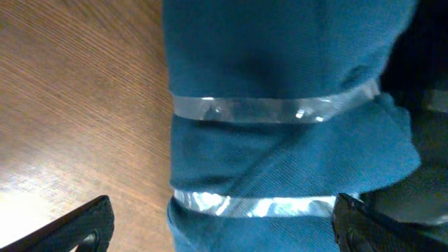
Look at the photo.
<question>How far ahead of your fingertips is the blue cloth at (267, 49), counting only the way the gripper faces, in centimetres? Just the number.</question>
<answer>3.7</answer>
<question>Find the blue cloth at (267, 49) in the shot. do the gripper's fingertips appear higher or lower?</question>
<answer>lower</answer>
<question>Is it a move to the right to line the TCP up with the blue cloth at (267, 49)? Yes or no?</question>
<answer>yes</answer>
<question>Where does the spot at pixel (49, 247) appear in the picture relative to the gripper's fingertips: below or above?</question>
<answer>below</answer>
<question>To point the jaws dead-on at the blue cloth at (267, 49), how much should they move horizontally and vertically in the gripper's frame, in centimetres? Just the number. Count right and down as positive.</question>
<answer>(2.0, -5.8)</answer>
